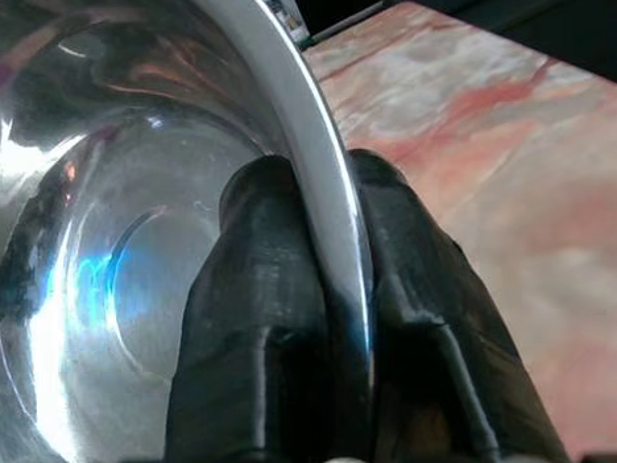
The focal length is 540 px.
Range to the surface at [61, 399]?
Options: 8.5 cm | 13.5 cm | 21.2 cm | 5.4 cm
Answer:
13.5 cm
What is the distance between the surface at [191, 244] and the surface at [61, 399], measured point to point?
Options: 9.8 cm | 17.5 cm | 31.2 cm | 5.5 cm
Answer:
5.5 cm
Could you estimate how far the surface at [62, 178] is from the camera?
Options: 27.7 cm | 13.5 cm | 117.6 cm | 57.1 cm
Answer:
13.5 cm
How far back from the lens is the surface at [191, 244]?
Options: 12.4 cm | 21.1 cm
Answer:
12.4 cm
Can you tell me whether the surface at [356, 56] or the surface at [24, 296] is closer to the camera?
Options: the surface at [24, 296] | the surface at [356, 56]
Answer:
the surface at [24, 296]
